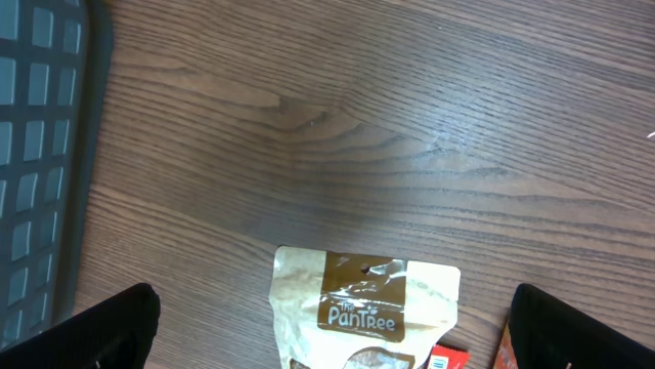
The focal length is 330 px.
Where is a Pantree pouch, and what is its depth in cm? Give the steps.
Pixel: (364, 308)
Edges: (272, 307), (455, 319)
Apparent span = sqrt((455 - 272)**2 + (319 - 307)**2) = 183 px
Actual span ~ 15.4 cm
Depth = focal length * actual span / apparent span = 330 * 15.4 / 183 = 27.8 cm
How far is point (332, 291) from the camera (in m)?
0.275
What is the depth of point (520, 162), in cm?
25.8
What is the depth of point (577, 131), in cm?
25.0
